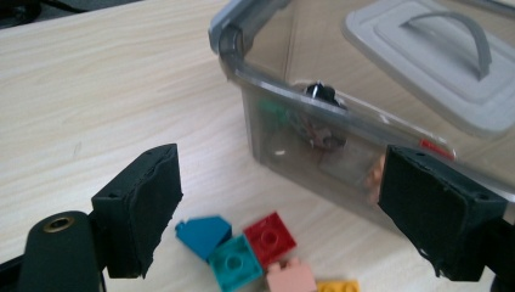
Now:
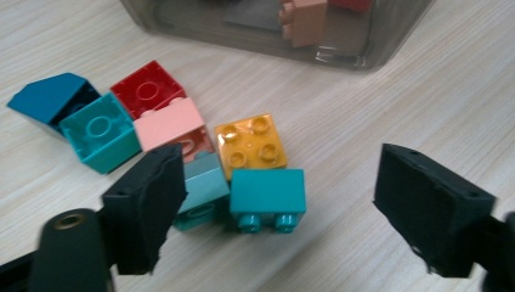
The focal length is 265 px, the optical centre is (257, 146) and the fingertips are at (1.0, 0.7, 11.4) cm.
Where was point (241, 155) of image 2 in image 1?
out of view
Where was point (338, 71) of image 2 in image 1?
[402, 238]
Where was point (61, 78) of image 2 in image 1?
[213, 221]
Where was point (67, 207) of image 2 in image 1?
out of view
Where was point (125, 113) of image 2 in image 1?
[254, 256]
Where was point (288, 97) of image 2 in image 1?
[364, 254]
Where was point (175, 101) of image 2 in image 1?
[295, 263]
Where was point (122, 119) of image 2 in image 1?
[250, 260]
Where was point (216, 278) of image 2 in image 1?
out of view
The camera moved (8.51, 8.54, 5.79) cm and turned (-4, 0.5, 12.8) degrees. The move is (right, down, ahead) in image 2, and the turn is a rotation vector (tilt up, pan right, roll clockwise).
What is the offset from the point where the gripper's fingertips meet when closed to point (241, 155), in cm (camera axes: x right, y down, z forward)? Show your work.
Match in image 1: out of view, so can't triangulate
Estimated depth ≈ 13.3 cm
Right of the camera = (x - centre x) × depth / focal length = (241 - 257) × 13.3 / 265 = -0.8 cm
Down from the camera = (y - centre y) × depth / focal length = (155 - 146) × 13.3 / 265 = 0.5 cm
From the fingertips = (right, down, depth) - fingertips = (-0.8, 0.5, 13.3) - (1.0, 0.7, 11.4) = (-1.8, -0.2, 1.9) cm
Is that point where the fingertips would close? no
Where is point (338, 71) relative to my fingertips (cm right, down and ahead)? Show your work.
Match in image 1: (402, 238)
Lens distortion: small
Without the rotation = (402, 238) rotated by (4, -0.5, -12.8) degrees = (411, 184)
Disparity in y = 184 - 71 = 113 px
Pixels from centre = 184 - 146 = 38 px
Depth = (focal length × move down - pixels from centre × move ahead) / disparity = (265 × 8.54 - 38 × 5.79) / 113 = (2263.1 - 220.02) / 113 = 2043.08 / 113 = 18.1 cm
Right of the camera = (x - centre x) × depth / focal length = (338 - 257) × 18.1 / 265 = 5.5 cm
Down from the camera = (y - centre y) × depth / focal length = (71 - 146) × 18.1 / 265 = -5.1 cm
From the fingertips = (right, down, depth) - fingertips = (5.5, -5.1, 18.1) - (1.0, 0.7, 11.4) = (4.5, -5.8, 6.7) cm
Is that point where the fingertips would close? no
